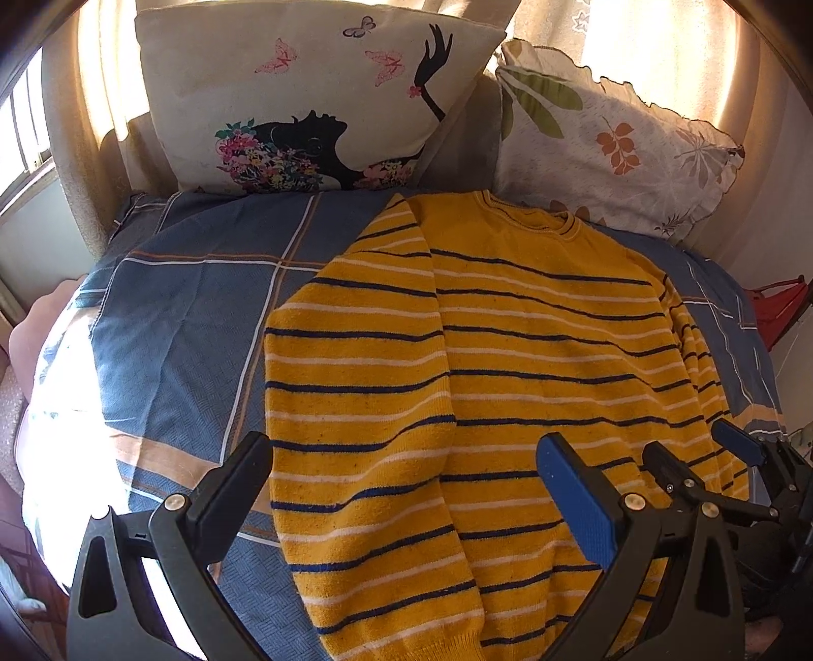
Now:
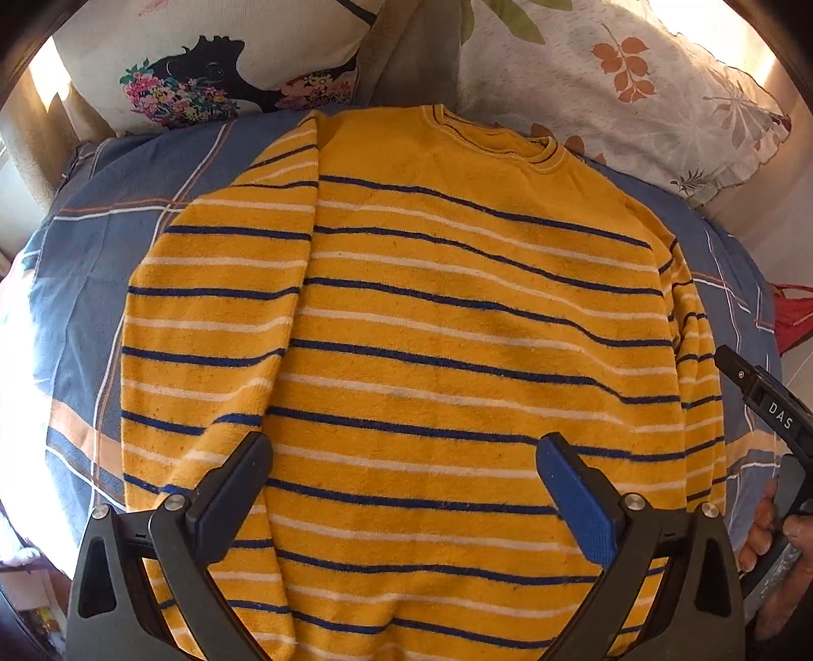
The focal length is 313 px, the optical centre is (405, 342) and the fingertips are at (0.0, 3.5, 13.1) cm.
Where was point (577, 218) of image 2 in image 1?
[600, 272]
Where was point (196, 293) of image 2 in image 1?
[351, 335]
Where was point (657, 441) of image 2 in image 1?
[683, 412]
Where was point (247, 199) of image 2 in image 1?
[382, 262]
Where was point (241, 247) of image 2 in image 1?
[386, 300]
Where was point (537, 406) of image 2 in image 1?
[603, 399]
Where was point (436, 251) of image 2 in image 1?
[521, 304]
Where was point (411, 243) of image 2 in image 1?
[504, 299]
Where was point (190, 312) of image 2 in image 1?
[348, 350]
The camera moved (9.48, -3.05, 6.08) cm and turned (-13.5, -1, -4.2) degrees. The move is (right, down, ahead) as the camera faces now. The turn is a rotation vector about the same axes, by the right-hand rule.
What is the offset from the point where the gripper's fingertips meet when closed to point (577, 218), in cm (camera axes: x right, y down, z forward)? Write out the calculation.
In image 1: (600, 272)
Lens distortion: too large to triangulate
Depth ≈ 19.4 cm
Right of the camera ≈ 12.8 cm
Down from the camera ≈ -9.1 cm
Offset = (right, down, depth) − fingertips = (12.8, -9.1, 19.4) − (0.0, 3.5, 13.1) = (12.8, -12.6, 6.3) cm
Between the fingers? no
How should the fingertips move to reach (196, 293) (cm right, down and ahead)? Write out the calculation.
In image 1: (351, 335)
Lens distortion: too large to triangulate
Depth ≈ 15.9 cm
Right of the camera ≈ -12.8 cm
Down from the camera ≈ -3.0 cm
Offset = (right, down, depth) − fingertips = (-12.8, -3.0, 15.9) − (0.0, 3.5, 13.1) = (-12.8, -6.5, 2.8) cm
Between the fingers? no
